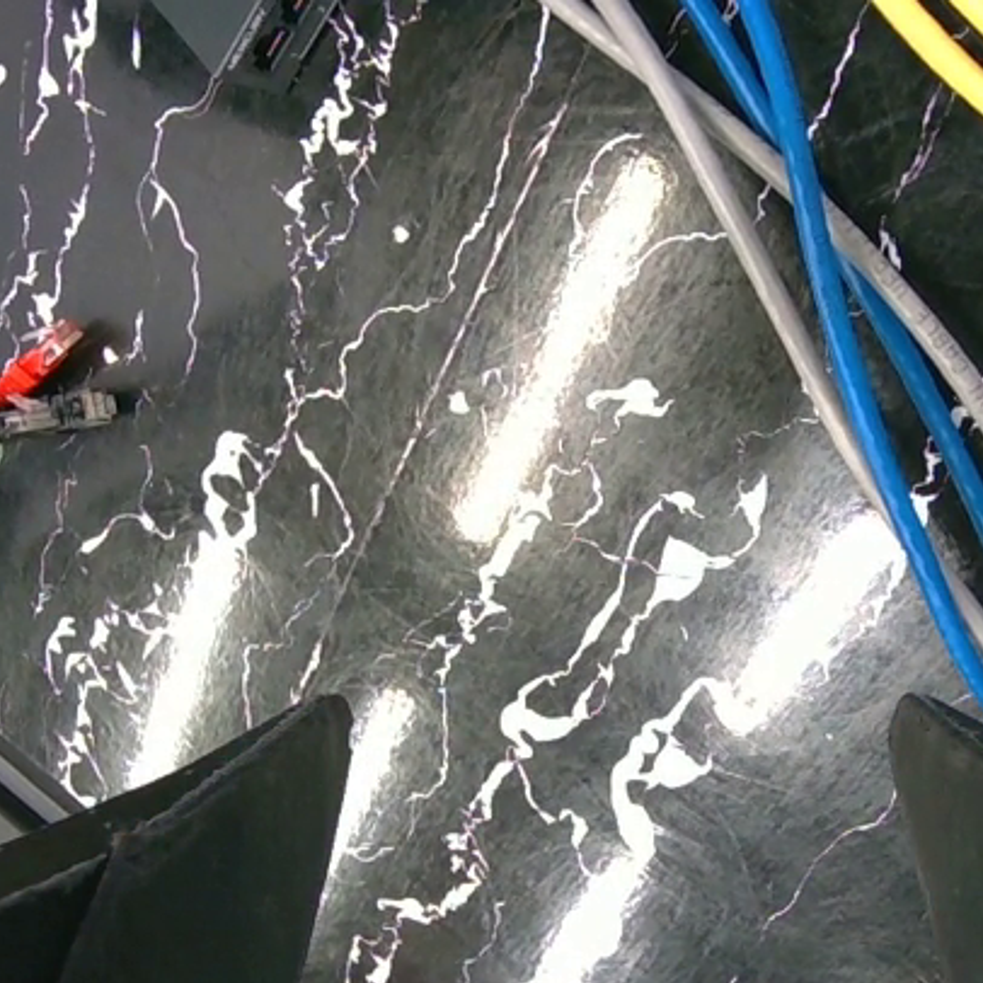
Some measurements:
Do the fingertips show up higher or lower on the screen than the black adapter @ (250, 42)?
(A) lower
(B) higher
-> A
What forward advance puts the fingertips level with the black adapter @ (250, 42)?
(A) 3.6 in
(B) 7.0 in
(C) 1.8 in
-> B
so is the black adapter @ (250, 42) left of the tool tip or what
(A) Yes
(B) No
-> A
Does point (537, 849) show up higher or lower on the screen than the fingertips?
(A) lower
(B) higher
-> A
